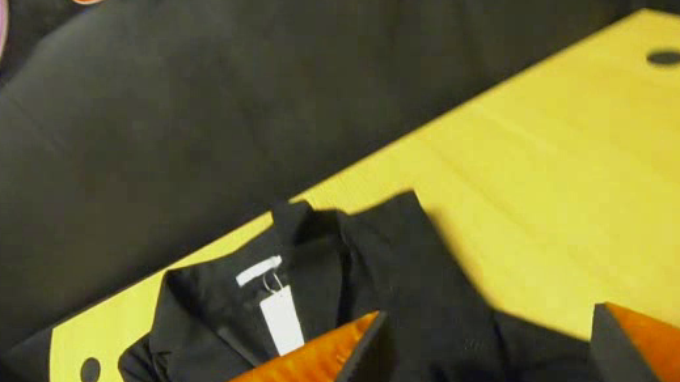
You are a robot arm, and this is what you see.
1. Locate a white tag and estimate the distance from the camera (metres).
(283,318), 0.32 metres
2. I want to know how far the black garment at (412,274) is from the camera. Give it in metres. Round it.
about 0.29 metres
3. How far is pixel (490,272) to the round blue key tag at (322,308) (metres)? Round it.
not in the image
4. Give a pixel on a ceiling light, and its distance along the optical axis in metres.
ceiling light not found
